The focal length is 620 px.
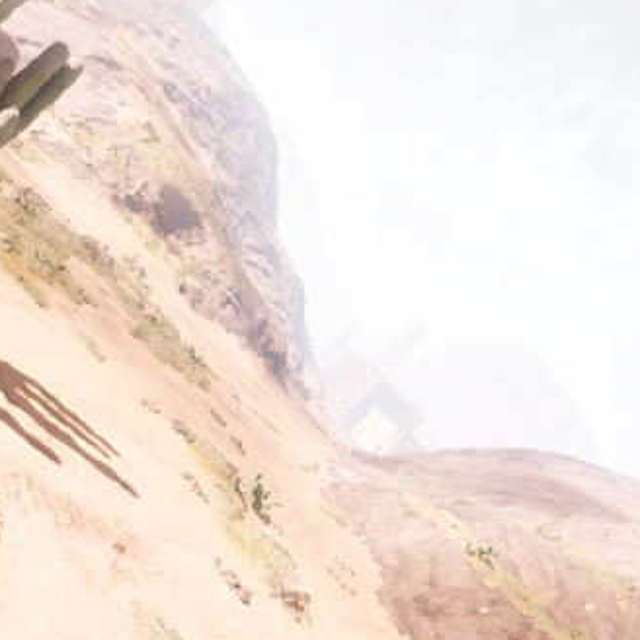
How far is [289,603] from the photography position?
29.4ft

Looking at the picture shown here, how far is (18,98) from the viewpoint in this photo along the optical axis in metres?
6.02

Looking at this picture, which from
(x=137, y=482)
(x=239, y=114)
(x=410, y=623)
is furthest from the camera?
(x=239, y=114)

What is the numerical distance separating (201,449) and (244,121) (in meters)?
71.5

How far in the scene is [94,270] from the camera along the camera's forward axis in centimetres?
1806

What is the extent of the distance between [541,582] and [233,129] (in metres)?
64.5

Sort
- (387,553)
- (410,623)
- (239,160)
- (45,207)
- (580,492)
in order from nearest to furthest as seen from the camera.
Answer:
(410,623) → (387,553) → (45,207) → (580,492) → (239,160)

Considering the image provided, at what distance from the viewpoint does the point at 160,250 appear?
33308mm

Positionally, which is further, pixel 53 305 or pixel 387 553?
pixel 387 553

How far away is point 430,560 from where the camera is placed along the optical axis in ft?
54.7

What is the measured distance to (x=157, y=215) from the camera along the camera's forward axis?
3544 cm

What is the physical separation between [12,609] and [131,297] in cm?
1676

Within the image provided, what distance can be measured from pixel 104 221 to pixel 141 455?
22010 millimetres

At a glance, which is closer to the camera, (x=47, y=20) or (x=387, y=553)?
(x=387, y=553)

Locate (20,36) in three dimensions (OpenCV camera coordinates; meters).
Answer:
(-22.27, -21.06, 43.08)

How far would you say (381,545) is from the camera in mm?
17152

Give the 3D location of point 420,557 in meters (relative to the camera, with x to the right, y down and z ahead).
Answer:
(2.46, 6.14, 16.92)

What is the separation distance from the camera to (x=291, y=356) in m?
66.4

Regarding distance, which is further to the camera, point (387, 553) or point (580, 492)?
point (580, 492)

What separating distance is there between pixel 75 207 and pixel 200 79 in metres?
47.0

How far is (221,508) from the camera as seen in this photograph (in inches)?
393

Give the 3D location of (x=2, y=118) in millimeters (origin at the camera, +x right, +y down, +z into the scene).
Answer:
(-2823, -1796, 5158)

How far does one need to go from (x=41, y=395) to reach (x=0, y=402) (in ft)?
3.63
